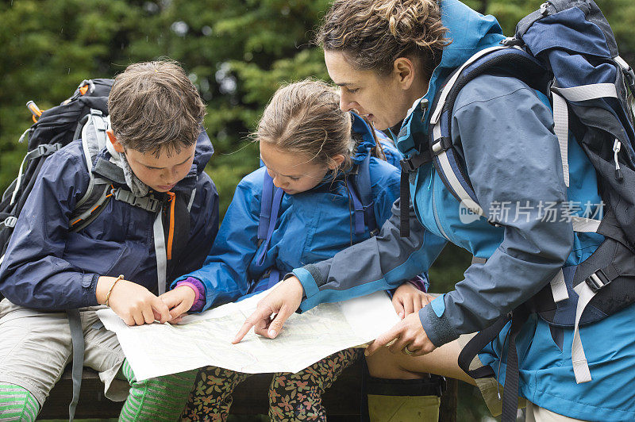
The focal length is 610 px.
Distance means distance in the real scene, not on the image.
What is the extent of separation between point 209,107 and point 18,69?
1468mm

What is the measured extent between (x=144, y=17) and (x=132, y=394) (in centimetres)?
373

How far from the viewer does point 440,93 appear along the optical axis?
6.36ft

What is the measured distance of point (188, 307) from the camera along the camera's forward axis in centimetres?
239

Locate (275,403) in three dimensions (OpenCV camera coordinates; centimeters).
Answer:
(-16, 74, 235)

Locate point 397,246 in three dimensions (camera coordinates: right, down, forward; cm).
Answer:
(32, 14, 243)

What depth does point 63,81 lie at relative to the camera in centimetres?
467

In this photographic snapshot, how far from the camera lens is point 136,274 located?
2572mm

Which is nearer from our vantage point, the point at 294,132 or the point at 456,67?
the point at 456,67

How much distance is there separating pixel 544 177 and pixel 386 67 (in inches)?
26.5

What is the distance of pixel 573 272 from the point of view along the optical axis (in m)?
1.81

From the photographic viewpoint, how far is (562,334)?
182 centimetres

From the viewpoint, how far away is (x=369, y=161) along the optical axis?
2.79 m

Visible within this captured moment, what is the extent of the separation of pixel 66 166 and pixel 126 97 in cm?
37

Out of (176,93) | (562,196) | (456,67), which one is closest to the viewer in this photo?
(562,196)

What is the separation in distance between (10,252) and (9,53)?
2.89 m

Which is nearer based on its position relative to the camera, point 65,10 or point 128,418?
point 128,418

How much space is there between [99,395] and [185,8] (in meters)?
3.29

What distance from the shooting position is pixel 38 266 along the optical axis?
2.33 meters

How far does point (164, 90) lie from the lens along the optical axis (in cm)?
246

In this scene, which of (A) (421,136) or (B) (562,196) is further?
(A) (421,136)

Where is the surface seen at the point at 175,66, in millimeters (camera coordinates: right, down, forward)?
(-616, -630, 2656)

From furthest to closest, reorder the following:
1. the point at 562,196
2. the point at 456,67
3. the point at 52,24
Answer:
the point at 52,24, the point at 456,67, the point at 562,196
